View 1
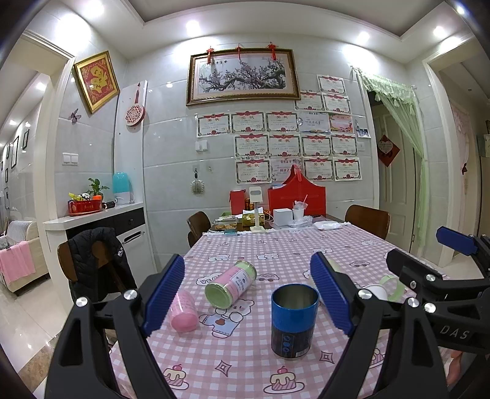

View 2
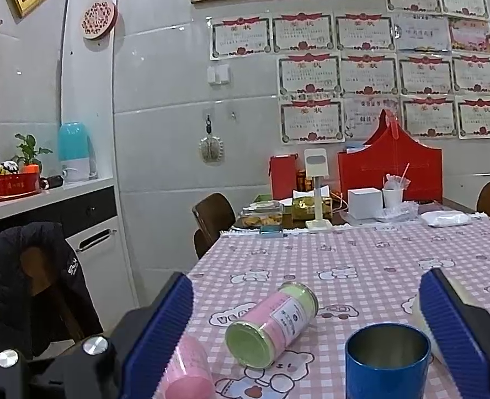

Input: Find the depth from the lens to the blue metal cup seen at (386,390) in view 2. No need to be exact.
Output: ~20cm
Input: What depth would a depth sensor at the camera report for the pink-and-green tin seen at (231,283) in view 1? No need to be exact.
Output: ~37cm
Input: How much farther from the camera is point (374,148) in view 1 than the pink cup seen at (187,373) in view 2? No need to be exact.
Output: 113cm
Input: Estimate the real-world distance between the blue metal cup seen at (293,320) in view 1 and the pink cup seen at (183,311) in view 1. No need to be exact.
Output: ~19cm
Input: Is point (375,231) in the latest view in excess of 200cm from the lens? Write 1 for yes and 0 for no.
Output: 0
